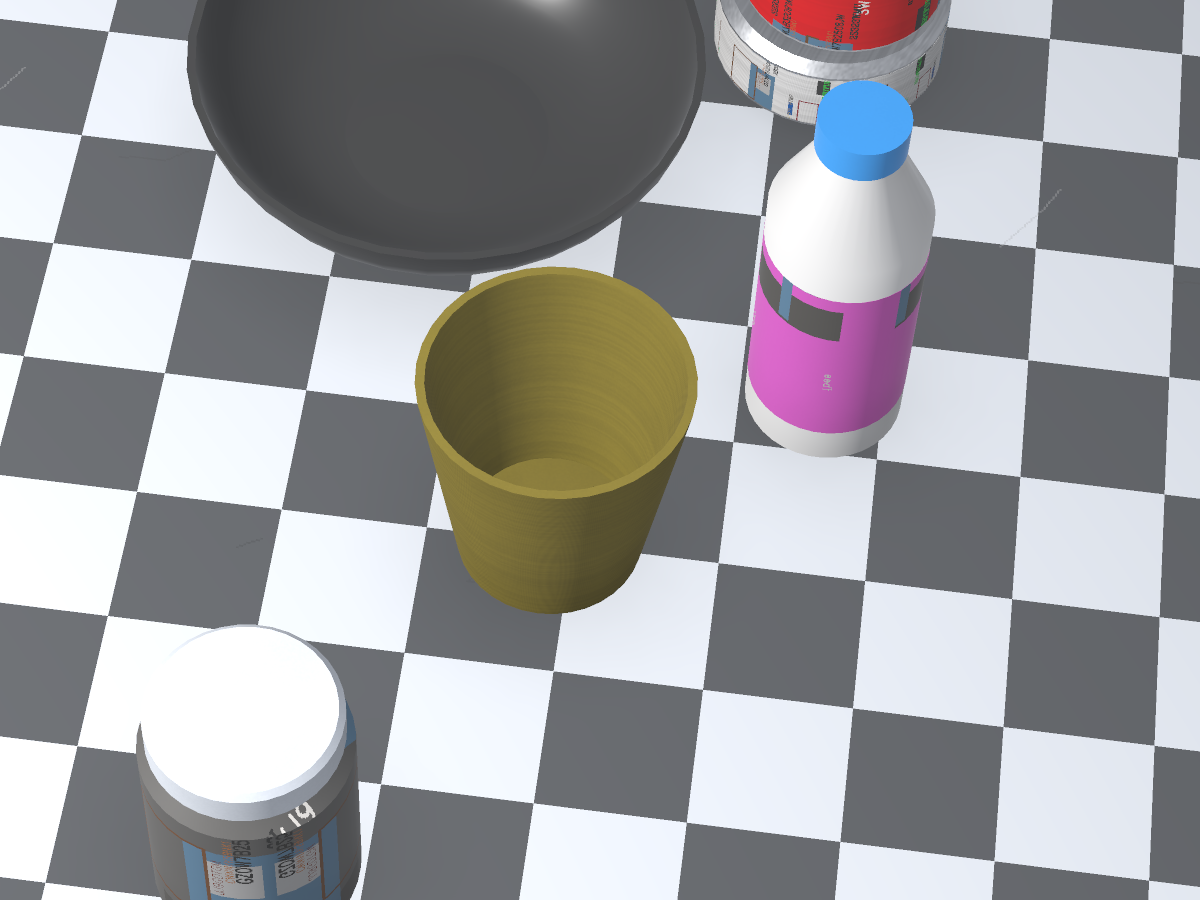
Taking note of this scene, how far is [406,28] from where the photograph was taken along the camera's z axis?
1.308 metres

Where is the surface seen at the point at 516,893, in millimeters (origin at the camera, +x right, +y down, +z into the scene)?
(-26, 140, 1119)

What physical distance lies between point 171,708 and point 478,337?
18.1 cm

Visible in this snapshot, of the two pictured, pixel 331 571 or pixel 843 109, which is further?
pixel 331 571

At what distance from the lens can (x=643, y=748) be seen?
1.149 metres

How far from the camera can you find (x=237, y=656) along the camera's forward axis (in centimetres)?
104.7

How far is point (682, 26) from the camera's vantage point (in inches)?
49.86

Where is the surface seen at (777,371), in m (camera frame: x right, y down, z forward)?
(0.059, -0.026, 1.186)

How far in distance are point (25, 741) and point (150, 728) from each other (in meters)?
0.124

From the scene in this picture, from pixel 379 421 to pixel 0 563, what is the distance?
138 mm

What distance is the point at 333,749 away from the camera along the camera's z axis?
3.387ft

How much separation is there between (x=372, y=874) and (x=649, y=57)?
33.1cm

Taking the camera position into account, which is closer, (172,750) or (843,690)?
(172,750)

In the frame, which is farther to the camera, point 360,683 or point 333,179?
point 333,179

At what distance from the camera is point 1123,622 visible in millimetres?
1183

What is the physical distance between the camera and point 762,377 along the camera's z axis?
1199mm

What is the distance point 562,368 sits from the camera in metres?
1.174
